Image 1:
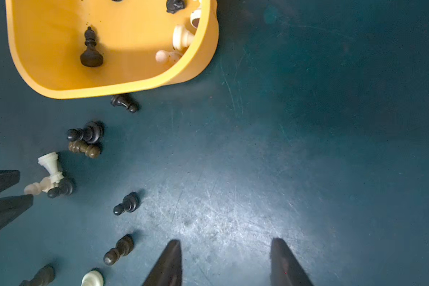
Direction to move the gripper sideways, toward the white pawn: left.
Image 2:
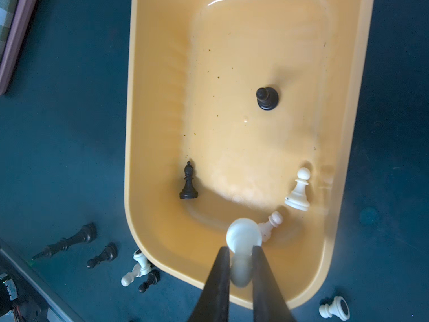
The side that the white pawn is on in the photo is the right.
